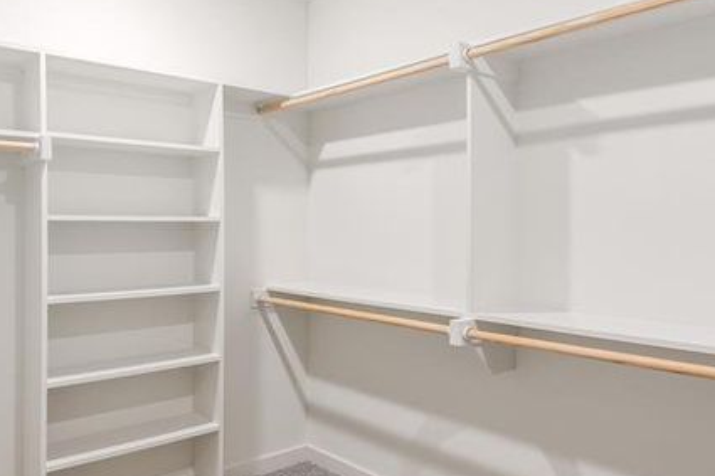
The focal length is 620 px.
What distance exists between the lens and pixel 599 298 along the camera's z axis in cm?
203

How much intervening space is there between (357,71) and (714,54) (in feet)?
5.39

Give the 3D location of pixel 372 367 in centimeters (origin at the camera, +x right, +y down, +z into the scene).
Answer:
(8, 61, 292)

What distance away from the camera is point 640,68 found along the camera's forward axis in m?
1.92

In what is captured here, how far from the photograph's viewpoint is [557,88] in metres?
2.13

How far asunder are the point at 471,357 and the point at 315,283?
1.00m

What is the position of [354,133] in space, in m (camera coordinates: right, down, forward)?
(-0.01, -0.50, 2.98)

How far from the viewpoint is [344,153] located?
304 cm

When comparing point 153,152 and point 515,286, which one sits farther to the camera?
point 153,152

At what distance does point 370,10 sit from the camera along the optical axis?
2.92 metres

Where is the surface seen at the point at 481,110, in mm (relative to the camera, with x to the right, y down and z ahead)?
(436, -445, 2135)

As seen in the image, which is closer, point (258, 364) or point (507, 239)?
point (507, 239)

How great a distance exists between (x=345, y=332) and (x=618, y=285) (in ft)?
4.70

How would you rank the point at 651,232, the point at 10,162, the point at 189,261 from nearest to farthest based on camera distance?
the point at 651,232
the point at 10,162
the point at 189,261

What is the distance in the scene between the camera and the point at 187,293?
2627mm

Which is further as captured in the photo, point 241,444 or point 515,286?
point 241,444

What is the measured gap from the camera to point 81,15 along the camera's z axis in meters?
2.57

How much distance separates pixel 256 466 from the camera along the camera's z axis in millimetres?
3077

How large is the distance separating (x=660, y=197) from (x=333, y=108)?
169cm

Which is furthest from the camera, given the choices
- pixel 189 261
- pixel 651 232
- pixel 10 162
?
pixel 189 261

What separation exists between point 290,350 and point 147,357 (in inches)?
31.3

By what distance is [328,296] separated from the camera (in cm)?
263

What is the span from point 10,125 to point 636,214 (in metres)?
2.29
